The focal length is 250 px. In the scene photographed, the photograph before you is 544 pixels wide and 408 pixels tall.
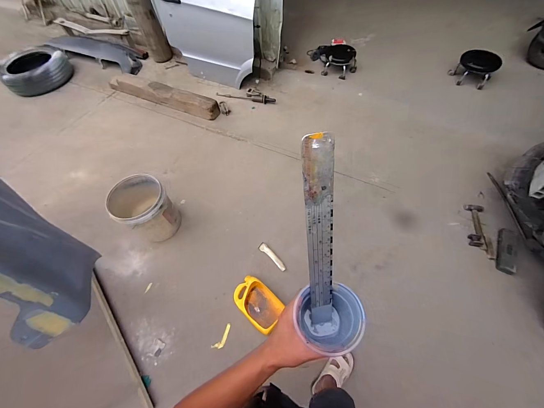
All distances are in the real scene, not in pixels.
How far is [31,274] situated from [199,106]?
164.8 centimetres

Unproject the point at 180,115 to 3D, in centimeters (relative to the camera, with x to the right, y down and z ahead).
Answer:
(-78.7, -75.9, 211.6)

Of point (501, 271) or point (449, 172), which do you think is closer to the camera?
point (501, 271)

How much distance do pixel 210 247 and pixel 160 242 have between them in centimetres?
33.3

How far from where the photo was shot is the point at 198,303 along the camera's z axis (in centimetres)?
136.2

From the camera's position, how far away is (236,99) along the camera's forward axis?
87.48 inches

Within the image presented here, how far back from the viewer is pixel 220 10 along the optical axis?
190.4 cm

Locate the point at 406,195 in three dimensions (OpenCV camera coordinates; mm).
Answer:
(973, -58, 1771)

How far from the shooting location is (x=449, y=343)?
1273 millimetres

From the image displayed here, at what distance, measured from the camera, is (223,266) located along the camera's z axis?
4.800 ft

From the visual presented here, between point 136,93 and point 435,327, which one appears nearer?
point 435,327

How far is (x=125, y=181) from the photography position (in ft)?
4.651

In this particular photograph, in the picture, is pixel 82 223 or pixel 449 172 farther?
pixel 449 172

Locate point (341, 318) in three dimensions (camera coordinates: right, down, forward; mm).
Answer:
(112, 183, 392)

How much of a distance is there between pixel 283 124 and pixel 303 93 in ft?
1.695

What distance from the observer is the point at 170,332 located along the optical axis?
1.307 metres

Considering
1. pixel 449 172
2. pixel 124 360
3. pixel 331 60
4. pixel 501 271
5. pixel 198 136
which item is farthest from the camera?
pixel 331 60

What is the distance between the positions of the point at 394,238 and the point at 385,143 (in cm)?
78.5

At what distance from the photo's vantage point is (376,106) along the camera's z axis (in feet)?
6.724

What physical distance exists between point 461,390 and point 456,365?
0.101 m

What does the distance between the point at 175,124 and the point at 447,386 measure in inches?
96.49

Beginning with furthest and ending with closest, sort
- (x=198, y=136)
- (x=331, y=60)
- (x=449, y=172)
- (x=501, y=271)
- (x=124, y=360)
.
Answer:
1. (x=331, y=60)
2. (x=198, y=136)
3. (x=449, y=172)
4. (x=501, y=271)
5. (x=124, y=360)

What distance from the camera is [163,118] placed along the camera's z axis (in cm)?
208.0
